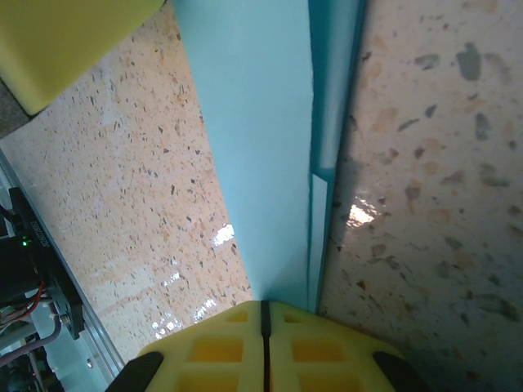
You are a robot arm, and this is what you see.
### Across and up/down, how far is the light-blue paper at (271, 61) from where the TCP is pointing?
You point straight at the light-blue paper at (271, 61) after moving 0.0in right and 2.7in up.

### Give the along-axis distance from the fingertip plane to the light-blue paper at (271, 61).
Along where the gripper points, the separation between its tips and the light-blue paper at (271, 61) is 0.3in.

